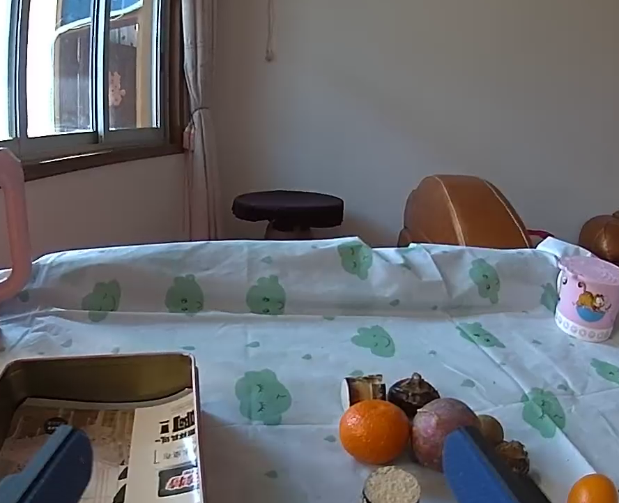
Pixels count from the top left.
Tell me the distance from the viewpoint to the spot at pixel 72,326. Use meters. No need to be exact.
0.39 m
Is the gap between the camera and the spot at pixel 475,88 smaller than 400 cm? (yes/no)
Yes
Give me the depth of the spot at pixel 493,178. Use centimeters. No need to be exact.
248 cm
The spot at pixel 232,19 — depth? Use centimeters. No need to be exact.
243 cm
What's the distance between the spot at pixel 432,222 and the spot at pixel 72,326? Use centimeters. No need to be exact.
153 cm
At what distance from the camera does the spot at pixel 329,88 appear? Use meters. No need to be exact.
2.49 m
